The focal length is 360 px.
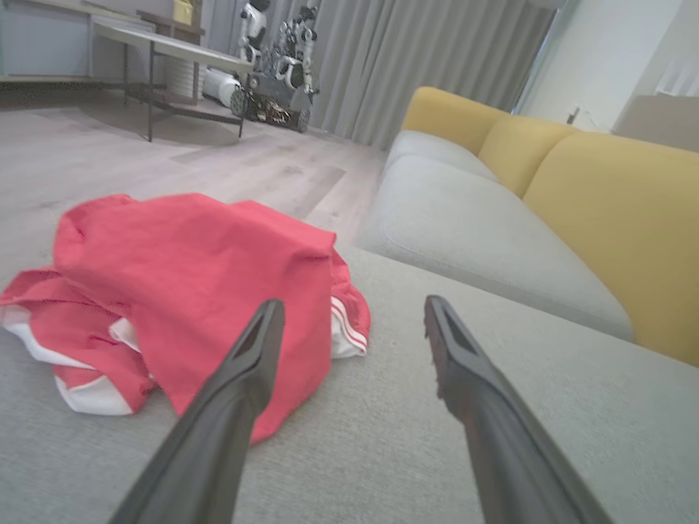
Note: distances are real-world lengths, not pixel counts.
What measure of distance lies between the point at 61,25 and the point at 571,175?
2401mm

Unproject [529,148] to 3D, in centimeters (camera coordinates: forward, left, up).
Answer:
(167.8, -84.8, 53.7)

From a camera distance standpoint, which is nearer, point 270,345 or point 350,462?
point 270,345

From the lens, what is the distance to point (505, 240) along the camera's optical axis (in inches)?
30.29

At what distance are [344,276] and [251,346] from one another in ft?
0.828

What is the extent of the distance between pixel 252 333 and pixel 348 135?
12.676ft

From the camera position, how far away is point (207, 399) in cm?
6.8

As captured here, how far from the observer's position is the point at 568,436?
273mm

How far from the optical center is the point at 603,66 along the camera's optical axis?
1.923 meters

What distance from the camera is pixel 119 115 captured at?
205.7cm

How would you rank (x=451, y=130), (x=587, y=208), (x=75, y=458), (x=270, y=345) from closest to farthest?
(x=270, y=345), (x=75, y=458), (x=587, y=208), (x=451, y=130)

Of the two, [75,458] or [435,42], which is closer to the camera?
[75,458]

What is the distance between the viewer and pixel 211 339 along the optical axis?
0.690 ft

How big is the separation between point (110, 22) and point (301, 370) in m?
2.489

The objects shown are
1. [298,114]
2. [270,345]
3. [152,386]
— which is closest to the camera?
[270,345]

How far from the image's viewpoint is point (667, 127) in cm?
130.3

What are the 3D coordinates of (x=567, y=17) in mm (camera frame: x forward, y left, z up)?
(2752, -1701, 1911)

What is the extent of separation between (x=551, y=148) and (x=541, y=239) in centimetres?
87.7

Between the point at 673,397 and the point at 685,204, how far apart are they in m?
0.556

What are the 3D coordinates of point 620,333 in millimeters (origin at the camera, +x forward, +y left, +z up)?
(662, -522, -138)

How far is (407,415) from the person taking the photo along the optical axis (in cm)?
25.4

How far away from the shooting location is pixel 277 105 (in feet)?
10.283

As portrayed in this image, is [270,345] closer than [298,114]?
Yes
